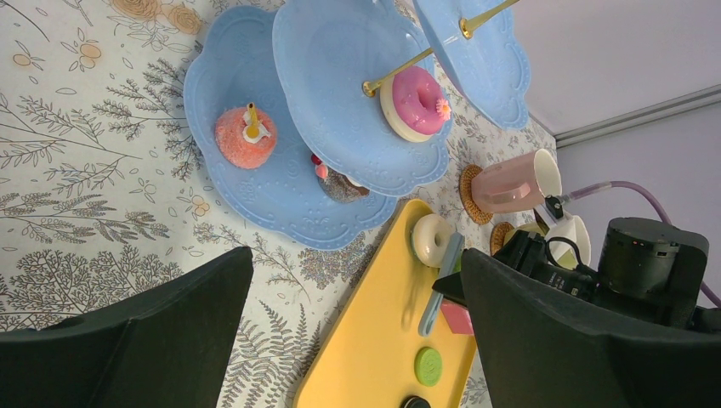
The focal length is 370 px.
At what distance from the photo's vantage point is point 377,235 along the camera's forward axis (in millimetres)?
441

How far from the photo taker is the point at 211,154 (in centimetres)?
31.2

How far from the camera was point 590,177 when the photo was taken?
2.847 feet

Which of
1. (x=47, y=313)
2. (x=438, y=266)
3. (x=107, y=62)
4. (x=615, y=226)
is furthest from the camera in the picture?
(x=438, y=266)

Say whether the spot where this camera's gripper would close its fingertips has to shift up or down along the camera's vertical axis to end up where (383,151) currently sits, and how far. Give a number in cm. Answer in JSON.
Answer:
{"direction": "up", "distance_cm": 6.8}

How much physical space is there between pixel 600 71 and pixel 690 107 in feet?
0.729

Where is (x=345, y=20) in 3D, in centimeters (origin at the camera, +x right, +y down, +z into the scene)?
(-1.4, -15.9, 30.8)

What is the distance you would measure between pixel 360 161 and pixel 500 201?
0.318m

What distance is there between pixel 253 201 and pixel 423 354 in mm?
275

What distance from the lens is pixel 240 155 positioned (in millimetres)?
321

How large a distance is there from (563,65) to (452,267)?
1.656 ft

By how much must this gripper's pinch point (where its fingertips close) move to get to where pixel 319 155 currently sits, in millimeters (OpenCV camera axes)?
(-28, -56, 111)

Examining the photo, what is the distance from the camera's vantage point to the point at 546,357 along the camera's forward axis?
8.2 cm

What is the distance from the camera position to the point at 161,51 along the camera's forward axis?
313 mm

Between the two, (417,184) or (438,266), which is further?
(438,266)

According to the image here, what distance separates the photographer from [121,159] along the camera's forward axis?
0.916 feet

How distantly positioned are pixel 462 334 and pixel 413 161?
0.974 ft

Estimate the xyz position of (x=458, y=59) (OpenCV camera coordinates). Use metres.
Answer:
(0.061, -0.095, 0.232)

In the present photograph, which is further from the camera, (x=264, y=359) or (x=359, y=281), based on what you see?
(x=359, y=281)

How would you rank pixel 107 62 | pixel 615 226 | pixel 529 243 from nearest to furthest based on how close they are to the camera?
pixel 107 62 → pixel 615 226 → pixel 529 243

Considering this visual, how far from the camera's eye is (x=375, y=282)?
0.421m

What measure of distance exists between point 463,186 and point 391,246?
0.196 m

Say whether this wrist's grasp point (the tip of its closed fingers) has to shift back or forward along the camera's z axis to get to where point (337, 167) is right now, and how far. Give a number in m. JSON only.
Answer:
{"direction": "forward", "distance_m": 0.122}

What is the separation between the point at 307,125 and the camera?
0.850 ft

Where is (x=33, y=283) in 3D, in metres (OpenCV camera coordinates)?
(-0.213, 0.049, 0.234)

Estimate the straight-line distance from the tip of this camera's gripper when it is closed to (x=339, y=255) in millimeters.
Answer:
253

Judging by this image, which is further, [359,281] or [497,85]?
[359,281]
